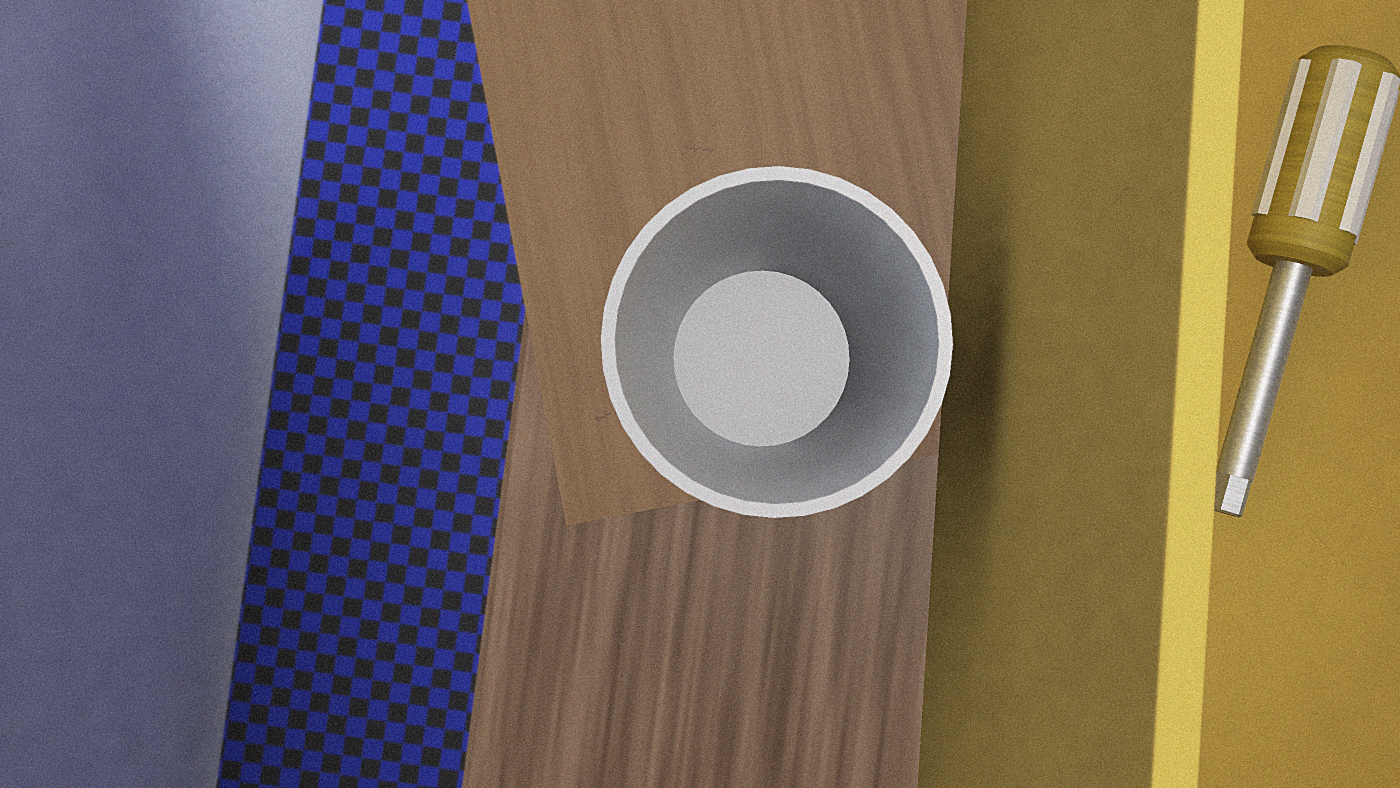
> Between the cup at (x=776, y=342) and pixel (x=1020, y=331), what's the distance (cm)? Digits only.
11.2
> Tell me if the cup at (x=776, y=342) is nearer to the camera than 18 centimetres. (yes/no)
No.
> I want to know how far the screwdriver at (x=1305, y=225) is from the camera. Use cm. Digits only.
41.9
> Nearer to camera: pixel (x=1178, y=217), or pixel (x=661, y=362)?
pixel (x=1178, y=217)
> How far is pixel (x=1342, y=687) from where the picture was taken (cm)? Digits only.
44.3
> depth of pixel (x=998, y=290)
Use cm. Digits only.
37.2
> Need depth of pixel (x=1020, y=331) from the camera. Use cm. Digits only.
34.2
